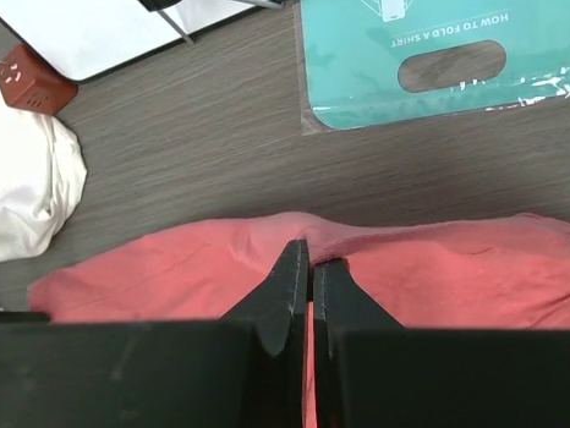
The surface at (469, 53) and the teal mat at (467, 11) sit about 32 mm from each other.
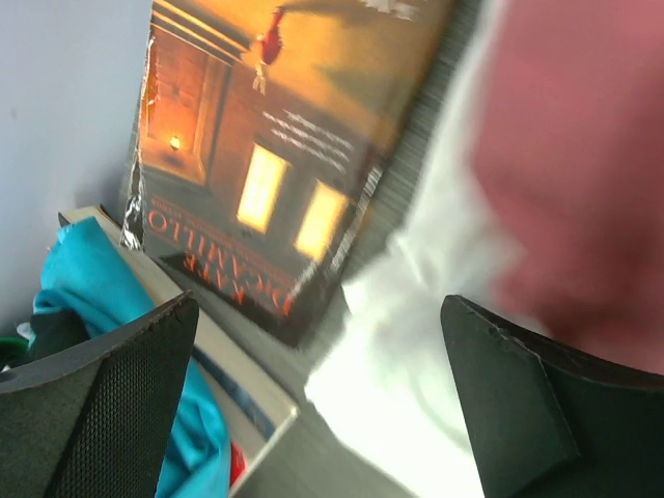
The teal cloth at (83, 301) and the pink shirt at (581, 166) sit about 266 mm from each other.
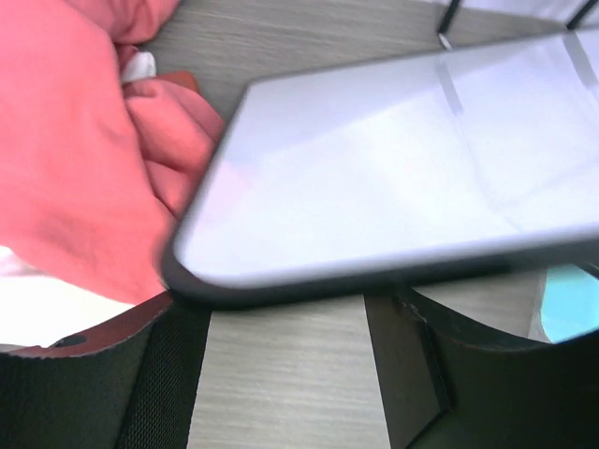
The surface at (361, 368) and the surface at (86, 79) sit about 307 mm from each other.
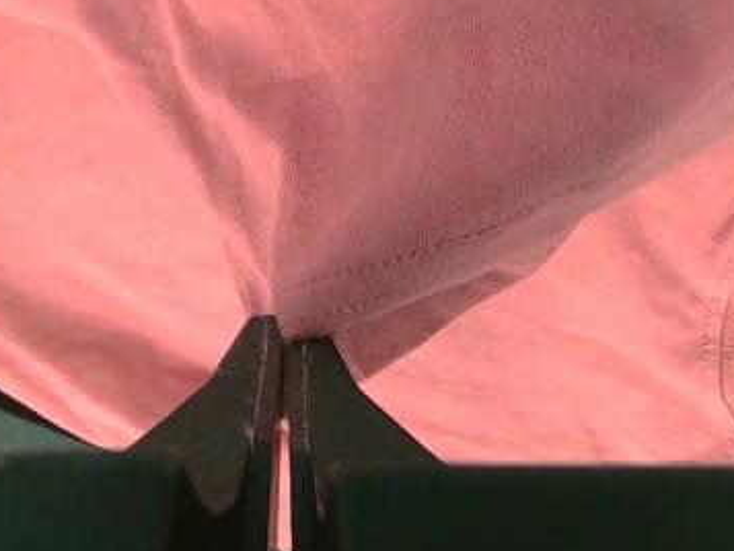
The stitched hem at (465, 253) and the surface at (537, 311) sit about 105 mm from each other.
